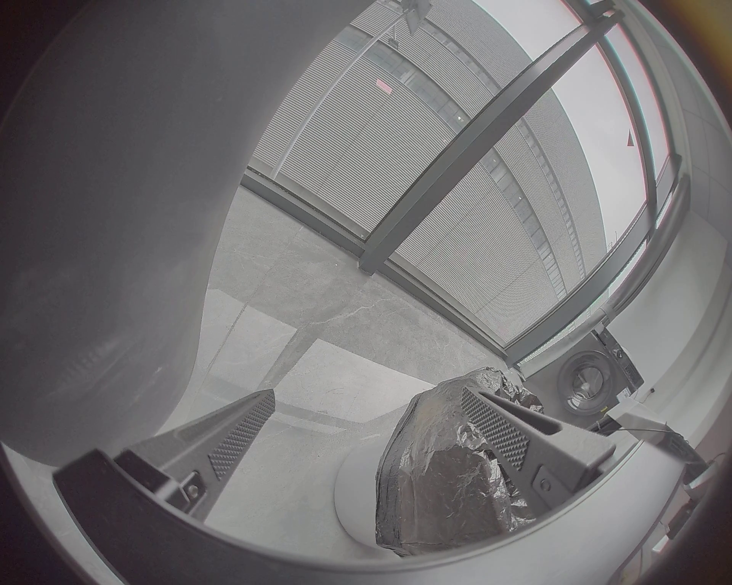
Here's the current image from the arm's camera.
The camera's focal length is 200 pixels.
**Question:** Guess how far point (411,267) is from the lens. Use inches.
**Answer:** 37.6 inches

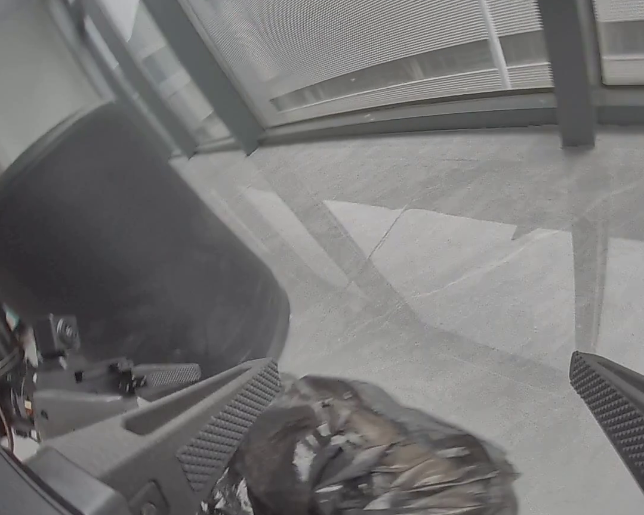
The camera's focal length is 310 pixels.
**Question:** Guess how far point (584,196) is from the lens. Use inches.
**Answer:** 13.6 inches

